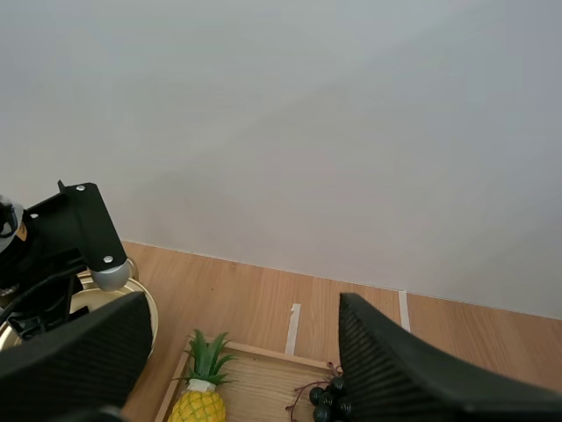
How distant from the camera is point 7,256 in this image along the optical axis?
0.256m

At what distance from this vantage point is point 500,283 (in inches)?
19.47

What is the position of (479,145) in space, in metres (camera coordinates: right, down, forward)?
(0.210, -0.074, 0.362)

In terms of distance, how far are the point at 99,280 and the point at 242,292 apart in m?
0.267

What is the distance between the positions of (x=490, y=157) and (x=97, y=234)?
0.403 metres

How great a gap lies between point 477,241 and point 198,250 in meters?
0.413

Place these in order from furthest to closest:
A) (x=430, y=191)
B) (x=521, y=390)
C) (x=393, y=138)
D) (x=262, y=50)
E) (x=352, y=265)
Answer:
1. (x=352, y=265)
2. (x=430, y=191)
3. (x=393, y=138)
4. (x=262, y=50)
5. (x=521, y=390)

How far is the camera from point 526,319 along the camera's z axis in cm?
51.7

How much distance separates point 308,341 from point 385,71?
0.349 metres

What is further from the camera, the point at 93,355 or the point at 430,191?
the point at 430,191

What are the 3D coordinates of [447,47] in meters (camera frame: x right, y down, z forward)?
(0.149, -0.151, 0.305)

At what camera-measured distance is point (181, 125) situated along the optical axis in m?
0.406

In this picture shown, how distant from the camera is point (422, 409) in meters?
0.059

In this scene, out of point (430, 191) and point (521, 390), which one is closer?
point (521, 390)

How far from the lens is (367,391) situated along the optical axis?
0.085 metres

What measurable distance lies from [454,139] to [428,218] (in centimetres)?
11.5

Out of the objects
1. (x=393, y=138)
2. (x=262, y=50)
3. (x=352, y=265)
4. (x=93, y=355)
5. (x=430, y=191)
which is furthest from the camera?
(x=352, y=265)

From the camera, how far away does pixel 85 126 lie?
0.428 m

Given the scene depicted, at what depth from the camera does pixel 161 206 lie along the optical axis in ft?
1.652

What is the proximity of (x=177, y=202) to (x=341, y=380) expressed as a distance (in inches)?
12.56

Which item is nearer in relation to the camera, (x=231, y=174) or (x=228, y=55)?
(x=228, y=55)

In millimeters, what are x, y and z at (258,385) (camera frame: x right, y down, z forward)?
(-30, 207, 411)

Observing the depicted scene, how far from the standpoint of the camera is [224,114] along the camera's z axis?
1.270 feet
